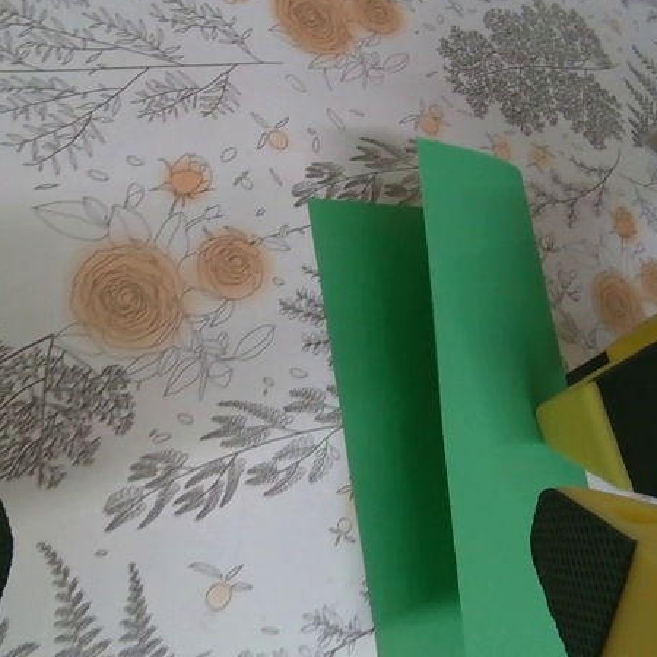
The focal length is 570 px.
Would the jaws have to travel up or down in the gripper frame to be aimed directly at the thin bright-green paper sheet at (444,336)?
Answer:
Down
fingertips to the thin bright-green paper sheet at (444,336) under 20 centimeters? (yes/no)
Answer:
Yes
